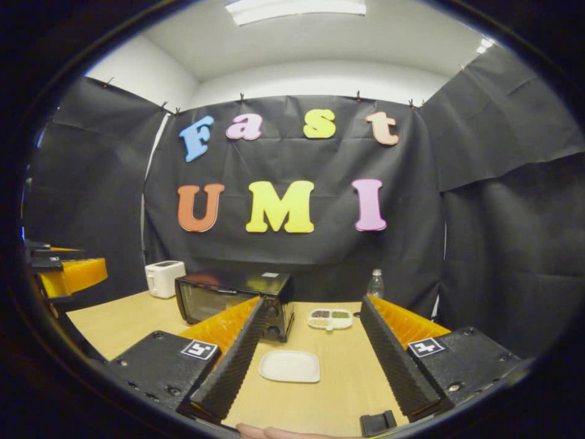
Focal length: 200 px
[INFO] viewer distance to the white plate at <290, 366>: 13.7 inches
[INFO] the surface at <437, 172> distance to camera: 37.3 inches
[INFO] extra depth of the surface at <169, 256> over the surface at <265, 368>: 27.5 inches
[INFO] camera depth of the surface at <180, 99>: 46.6 inches
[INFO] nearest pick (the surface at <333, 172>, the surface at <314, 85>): The surface at <333, 172>
